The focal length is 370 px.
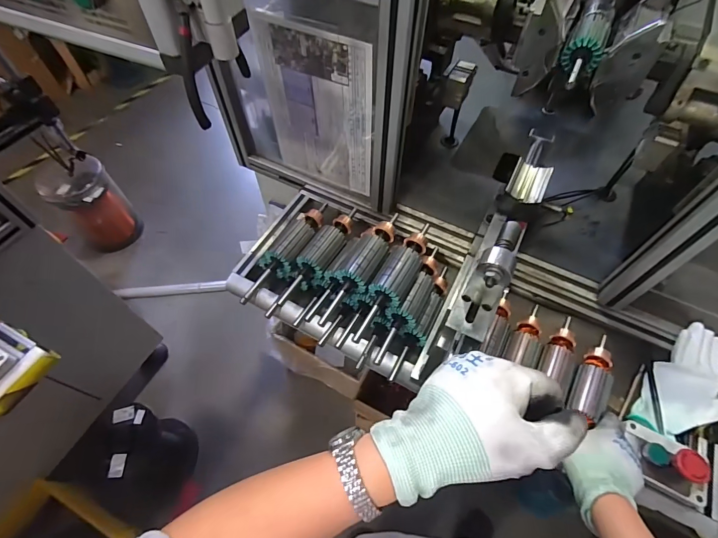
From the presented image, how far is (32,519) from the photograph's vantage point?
1115 millimetres

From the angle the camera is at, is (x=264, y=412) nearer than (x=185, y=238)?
Yes

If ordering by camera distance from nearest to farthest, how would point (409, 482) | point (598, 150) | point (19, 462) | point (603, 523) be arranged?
point (409, 482) → point (603, 523) → point (598, 150) → point (19, 462)

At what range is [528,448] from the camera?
0.758 ft

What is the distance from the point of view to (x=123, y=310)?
1173 mm

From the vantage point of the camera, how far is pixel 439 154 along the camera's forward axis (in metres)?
0.846

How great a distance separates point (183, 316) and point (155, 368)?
0.927ft

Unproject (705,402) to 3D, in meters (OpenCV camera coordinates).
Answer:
(0.518, 0.200, 0.553)

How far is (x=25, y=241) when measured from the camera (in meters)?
0.793

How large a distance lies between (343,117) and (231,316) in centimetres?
100.5

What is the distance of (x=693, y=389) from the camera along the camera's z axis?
1.845ft

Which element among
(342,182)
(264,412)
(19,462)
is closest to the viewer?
(342,182)

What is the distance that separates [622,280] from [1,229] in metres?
1.134

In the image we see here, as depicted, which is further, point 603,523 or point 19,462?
point 19,462

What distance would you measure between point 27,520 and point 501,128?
1761 millimetres

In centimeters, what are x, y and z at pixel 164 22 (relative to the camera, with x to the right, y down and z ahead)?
(-18.5, -23.4, 35.1)

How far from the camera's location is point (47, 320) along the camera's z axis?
908 mm

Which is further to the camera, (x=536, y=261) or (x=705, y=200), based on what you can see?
(x=536, y=261)

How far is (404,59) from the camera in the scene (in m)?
0.486

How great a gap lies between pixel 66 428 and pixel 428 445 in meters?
1.282

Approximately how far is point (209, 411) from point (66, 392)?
0.444m

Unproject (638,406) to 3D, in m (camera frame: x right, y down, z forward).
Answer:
(0.438, 0.216, 0.578)

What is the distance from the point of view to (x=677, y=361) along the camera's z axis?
59.6cm
